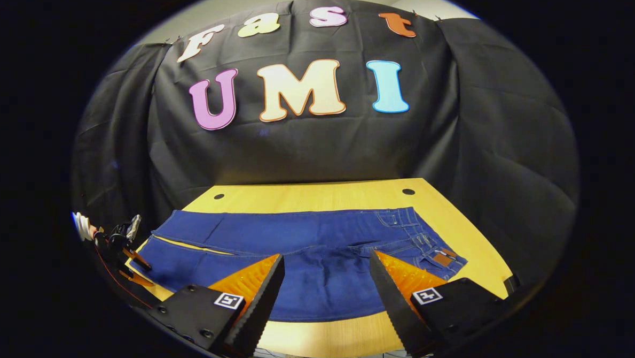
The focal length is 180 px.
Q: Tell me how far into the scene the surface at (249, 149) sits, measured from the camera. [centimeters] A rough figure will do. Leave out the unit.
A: 70
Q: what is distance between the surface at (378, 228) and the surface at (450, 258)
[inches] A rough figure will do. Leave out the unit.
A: 8
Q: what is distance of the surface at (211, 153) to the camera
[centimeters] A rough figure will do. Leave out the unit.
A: 68
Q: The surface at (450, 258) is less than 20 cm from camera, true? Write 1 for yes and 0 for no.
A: 0
